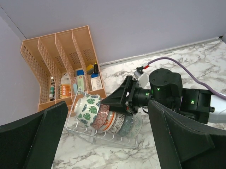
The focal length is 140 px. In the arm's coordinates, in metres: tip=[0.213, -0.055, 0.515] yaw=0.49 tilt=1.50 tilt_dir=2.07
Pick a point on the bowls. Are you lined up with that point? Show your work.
Bowls: at (111, 119)
Where the gripper would land if lowered vertically: (126, 163)
Error right in the picture ≈ -0.037 m
Error up in the picture ≈ 0.111 m
Picture right, in the arm's axes = (cos(yaw), sin(yaw)) = (cos(0.49), sin(0.49)) = (0.882, 0.471)
Picture up, in the arm's axes = (-sin(yaw), cos(yaw)) = (-0.471, 0.882)
Move = error right × picture right + error up × picture up = -0.037 × (0.882, 0.471) + 0.111 × (-0.471, 0.882) = (-0.085, 0.080) m
Target = tip + move = (0.213, -0.055) + (-0.085, 0.080) = (0.128, 0.025) m
Distance to move = √((-0.085)² + 0.080²) = 0.117 m
Lined up (within 0.02 m)? 0.117 ≥ 0.02, so no
